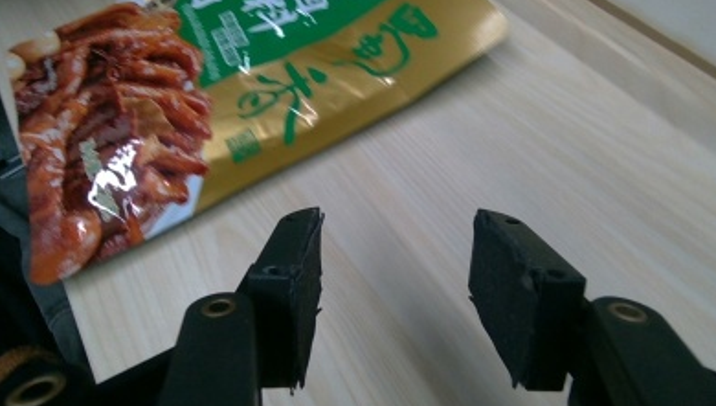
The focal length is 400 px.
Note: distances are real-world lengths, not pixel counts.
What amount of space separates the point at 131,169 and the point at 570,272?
0.180m

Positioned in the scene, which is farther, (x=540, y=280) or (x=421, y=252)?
(x=421, y=252)

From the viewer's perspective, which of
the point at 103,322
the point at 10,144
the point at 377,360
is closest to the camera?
the point at 377,360

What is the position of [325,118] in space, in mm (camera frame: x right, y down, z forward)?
(-14, -38, 180)

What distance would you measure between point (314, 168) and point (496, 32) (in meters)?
0.098

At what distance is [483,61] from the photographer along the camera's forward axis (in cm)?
18.7

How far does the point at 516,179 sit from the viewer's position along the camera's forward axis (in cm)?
15.9

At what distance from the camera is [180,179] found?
0.176 m

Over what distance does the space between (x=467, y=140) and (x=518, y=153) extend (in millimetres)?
21

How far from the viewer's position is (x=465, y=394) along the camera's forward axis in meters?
0.129

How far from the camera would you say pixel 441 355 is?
0.136 metres

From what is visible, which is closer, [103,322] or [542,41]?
[103,322]

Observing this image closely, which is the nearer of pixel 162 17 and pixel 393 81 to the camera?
pixel 393 81

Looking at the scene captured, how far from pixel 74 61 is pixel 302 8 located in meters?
0.126

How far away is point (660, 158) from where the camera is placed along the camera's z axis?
0.152 metres

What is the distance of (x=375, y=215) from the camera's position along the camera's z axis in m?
0.162

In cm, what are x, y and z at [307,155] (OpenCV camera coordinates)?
(-2.2, -2.1, 17.8)

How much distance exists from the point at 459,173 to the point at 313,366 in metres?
0.094

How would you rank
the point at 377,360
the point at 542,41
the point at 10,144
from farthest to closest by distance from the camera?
the point at 10,144, the point at 542,41, the point at 377,360

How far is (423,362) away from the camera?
13.5cm

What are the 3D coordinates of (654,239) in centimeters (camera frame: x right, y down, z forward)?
(10.5, 1.3, 14.0)

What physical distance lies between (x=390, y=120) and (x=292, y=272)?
12.3cm

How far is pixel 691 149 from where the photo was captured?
15.2 cm
